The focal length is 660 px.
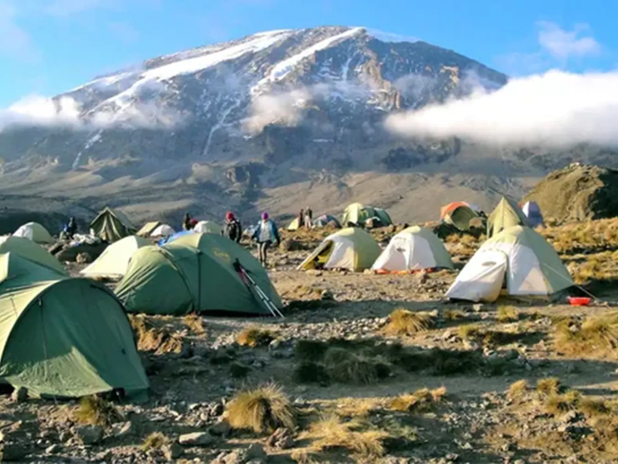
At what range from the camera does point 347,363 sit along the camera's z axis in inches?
418

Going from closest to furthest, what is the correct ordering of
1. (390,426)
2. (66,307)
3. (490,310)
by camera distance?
(390,426) < (66,307) < (490,310)

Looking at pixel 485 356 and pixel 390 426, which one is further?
pixel 485 356

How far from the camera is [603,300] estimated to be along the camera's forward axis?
53.4 feet

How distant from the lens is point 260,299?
1610 cm

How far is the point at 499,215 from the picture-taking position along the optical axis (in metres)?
33.4

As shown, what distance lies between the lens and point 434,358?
11134 millimetres

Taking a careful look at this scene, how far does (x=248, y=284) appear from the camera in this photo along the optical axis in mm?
16255

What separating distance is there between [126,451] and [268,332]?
5703 mm

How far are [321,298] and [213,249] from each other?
11.5 feet

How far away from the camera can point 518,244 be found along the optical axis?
16.7 metres

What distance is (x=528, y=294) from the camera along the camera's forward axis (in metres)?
16.3

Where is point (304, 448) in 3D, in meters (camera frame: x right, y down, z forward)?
(-0.05, 2.52, 7.72)

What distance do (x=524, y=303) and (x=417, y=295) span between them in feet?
9.96

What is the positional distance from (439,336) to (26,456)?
25.8 feet

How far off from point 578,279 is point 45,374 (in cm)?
1464

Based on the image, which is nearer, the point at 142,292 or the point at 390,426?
the point at 390,426

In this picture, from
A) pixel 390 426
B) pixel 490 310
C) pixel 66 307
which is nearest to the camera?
pixel 390 426

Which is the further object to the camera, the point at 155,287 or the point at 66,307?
the point at 155,287

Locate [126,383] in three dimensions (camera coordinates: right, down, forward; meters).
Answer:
(-2.62, 2.17, 9.52)

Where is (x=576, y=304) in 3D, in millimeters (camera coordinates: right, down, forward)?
(6320, 1707, 15636)

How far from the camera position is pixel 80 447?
7.84 metres

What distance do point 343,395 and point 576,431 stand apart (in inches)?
129
